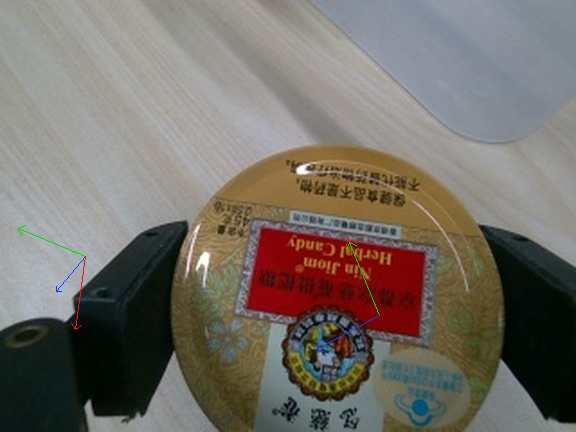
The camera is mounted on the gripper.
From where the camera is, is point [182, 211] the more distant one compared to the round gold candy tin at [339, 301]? Yes
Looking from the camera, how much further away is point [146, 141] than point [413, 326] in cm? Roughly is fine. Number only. 9
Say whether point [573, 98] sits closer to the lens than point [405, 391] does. No
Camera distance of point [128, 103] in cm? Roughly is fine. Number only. 17
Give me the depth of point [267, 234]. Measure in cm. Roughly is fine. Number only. 8
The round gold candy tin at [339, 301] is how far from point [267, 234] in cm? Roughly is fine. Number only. 2
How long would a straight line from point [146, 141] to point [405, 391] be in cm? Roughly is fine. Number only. 13
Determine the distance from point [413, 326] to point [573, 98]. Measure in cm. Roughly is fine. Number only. 16
